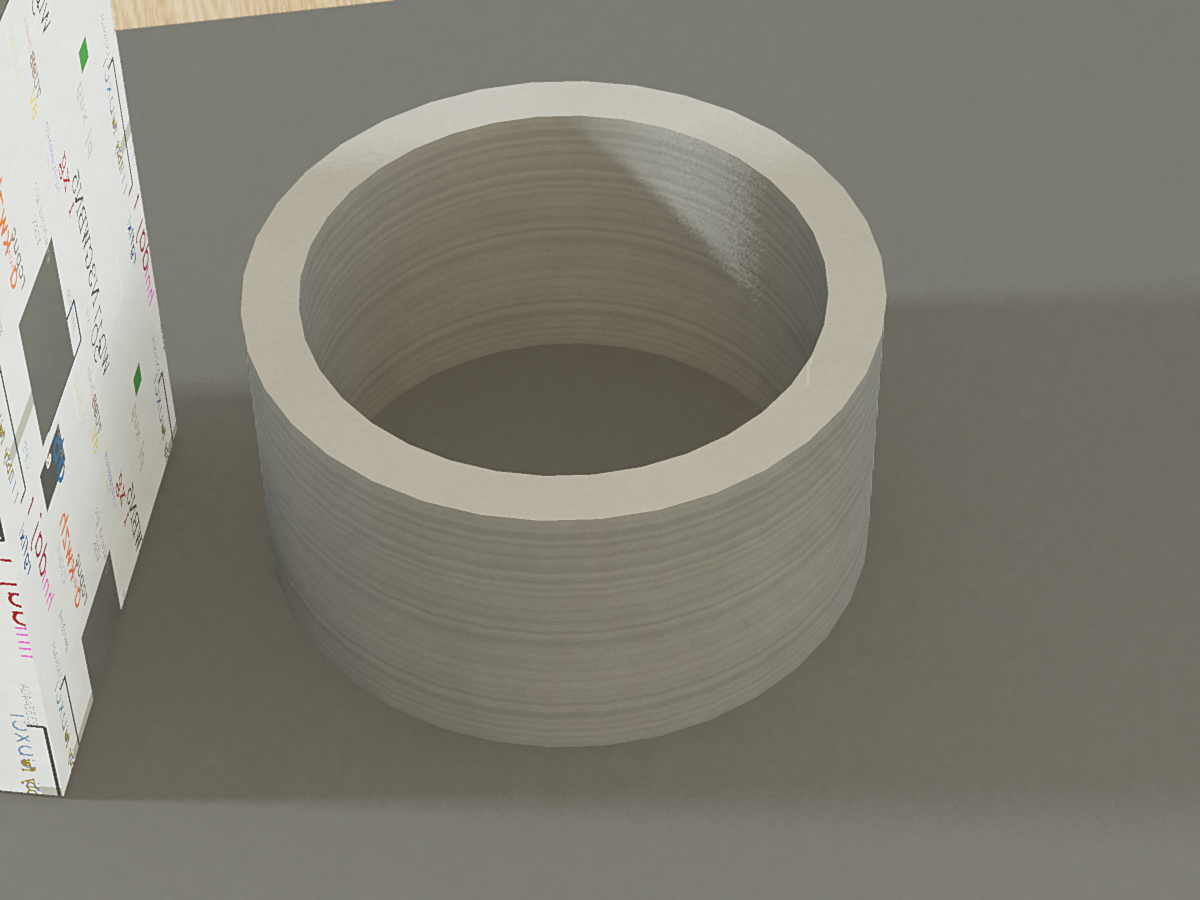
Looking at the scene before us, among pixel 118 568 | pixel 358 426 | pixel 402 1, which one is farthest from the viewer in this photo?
pixel 402 1

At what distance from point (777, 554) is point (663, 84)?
143 mm

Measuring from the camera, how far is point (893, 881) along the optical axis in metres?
0.428

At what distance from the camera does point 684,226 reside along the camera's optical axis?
479mm

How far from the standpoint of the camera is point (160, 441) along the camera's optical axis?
0.479m

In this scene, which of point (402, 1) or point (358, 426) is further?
point (402, 1)

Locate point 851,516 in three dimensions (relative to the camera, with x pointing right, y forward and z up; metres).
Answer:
(0.037, 0.448, -0.010)

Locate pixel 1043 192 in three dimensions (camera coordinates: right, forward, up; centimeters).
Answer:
(7.6, 52.9, 4.4)

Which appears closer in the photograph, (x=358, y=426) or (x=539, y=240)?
(x=358, y=426)

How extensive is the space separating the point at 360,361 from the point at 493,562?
7.3cm

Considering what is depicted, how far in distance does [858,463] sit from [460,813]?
0.076 m

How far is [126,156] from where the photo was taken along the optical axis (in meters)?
0.445

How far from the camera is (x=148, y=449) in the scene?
1.549ft

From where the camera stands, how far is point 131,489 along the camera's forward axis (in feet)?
1.521

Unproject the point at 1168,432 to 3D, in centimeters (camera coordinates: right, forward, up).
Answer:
(9.0, 48.8, 0.3)

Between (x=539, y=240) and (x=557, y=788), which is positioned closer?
(x=557, y=788)

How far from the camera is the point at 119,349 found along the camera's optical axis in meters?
0.450

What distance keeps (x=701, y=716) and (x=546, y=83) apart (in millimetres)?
102

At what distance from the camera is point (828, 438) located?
426mm

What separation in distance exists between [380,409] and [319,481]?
0.222ft

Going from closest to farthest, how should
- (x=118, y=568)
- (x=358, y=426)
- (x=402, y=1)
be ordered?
(x=358, y=426), (x=118, y=568), (x=402, y=1)

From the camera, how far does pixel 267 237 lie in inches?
17.74
